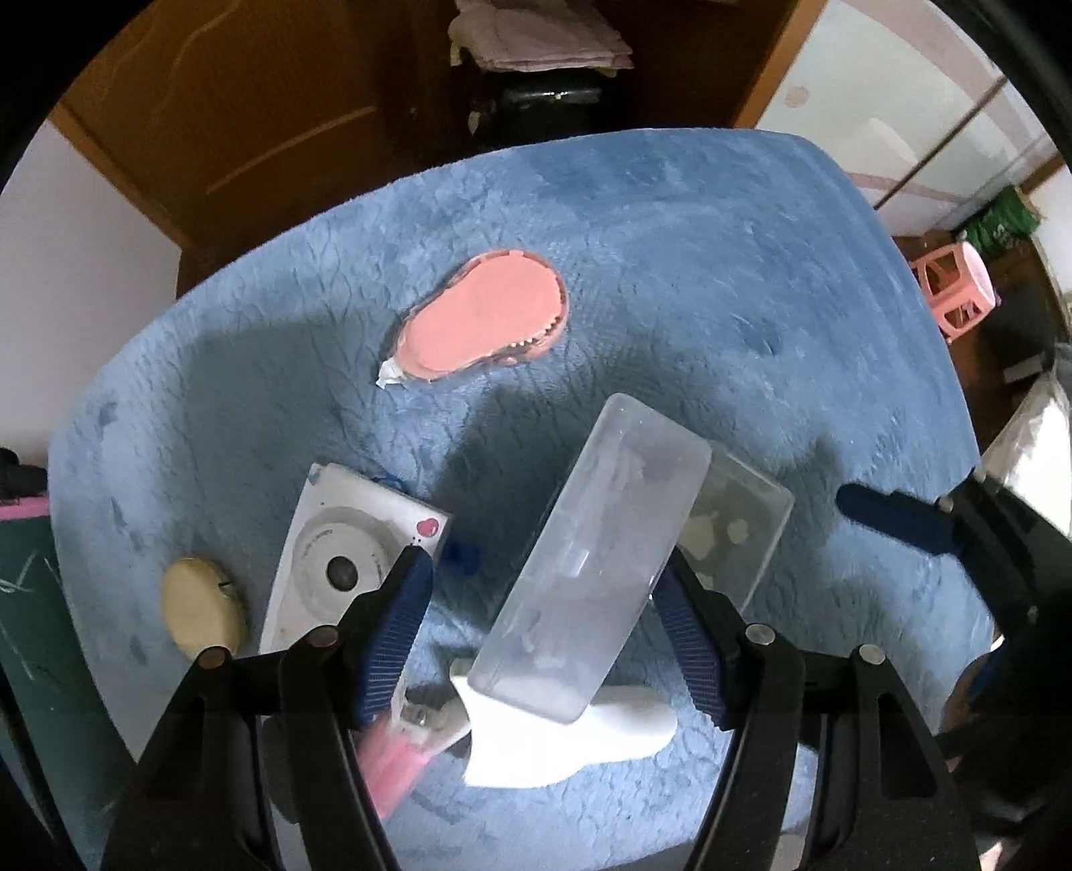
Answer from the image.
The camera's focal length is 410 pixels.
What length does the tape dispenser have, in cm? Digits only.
6.7
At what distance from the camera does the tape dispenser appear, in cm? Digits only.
15.0
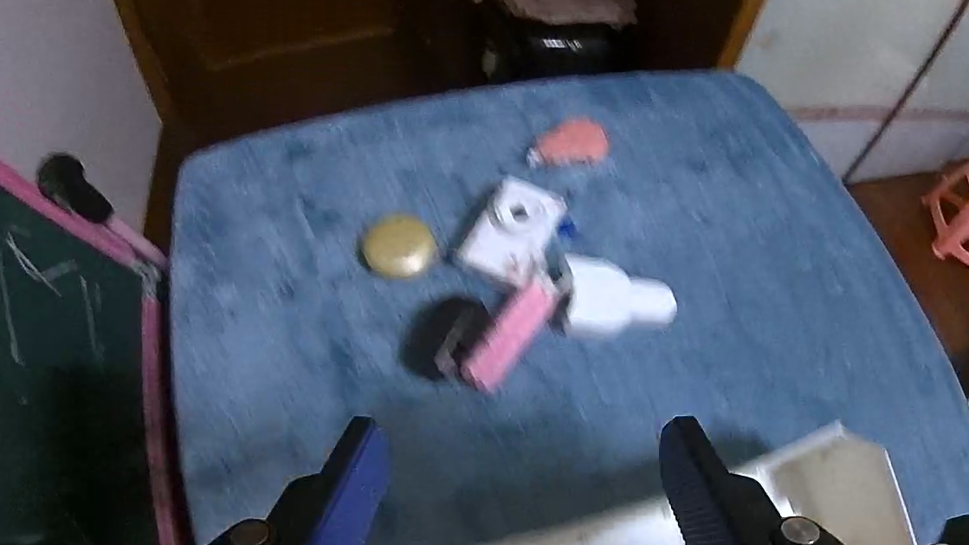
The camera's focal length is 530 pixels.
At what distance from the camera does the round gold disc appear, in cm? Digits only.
38.3
